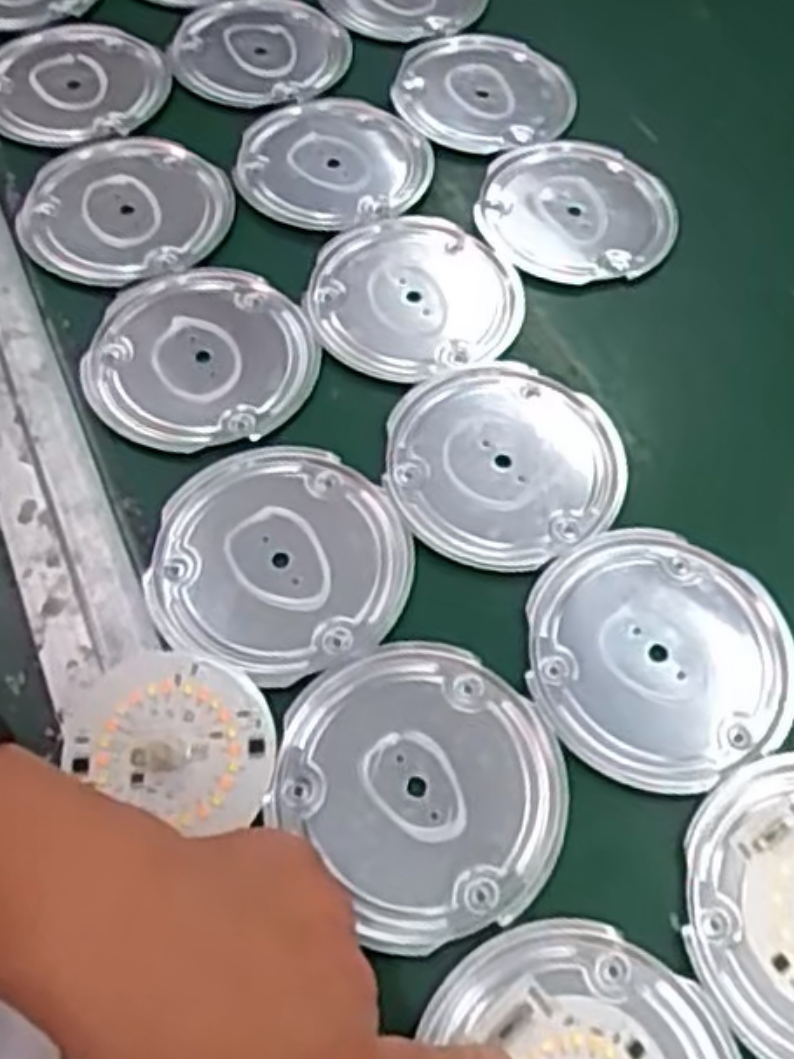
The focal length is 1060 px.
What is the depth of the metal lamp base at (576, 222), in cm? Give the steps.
Opposite edges: (472, 213), (678, 213)
Physical span ~ 11.1 cm
Span in pixels = 678 - 472 = 206 px
Depth = focal length * physical span / span in pixels = 1060 * 11.1 / 206 = 57.1 cm
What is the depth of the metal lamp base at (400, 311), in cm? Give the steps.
Opposite edges: (302, 300), (525, 300)
Physical span ~ 11.2 cm
Span in pixels = 525 - 302 = 223 px
Depth = focal length * physical span / span in pixels = 1060 * 11.2 / 223 = 53.2 cm
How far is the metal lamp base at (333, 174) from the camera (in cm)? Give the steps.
Opposite edges: (232, 168), (434, 168)
Physical span ~ 11.1 cm
Span in pixels = 434 - 232 = 202 px
Depth = focal length * physical span / span in pixels = 1060 * 11.1 / 202 = 58.2 cm
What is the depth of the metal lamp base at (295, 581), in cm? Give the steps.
Opposite edges: (142, 578), (414, 576)
Physical span ~ 11.3 cm
Span in pixels = sqrt((414 - 142)**2 + (578 - 576)**2) = 272 px
Depth = focal length * physical span / span in pixels = 1060 * 11.3 / 272 = 44.0 cm
